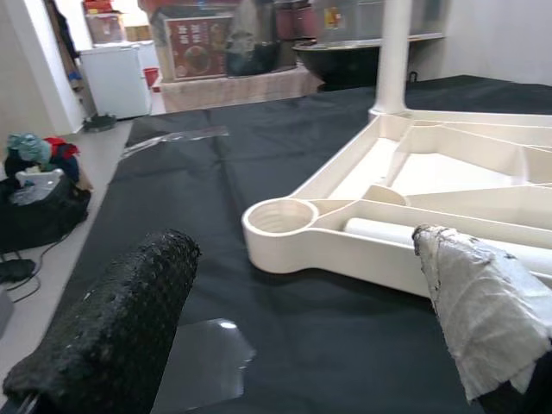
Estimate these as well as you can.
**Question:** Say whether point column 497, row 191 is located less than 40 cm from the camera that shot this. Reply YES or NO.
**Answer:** YES

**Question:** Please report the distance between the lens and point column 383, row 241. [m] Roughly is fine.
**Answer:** It's about 0.21 m away.

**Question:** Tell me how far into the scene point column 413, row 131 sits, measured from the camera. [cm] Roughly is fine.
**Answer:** I'd estimate 43 cm.

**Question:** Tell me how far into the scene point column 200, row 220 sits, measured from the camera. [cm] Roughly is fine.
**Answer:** The depth is 32 cm.

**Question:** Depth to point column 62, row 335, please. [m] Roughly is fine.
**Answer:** 0.06 m, roughly.

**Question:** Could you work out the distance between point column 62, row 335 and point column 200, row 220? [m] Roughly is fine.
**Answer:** The distance is about 0.26 m.

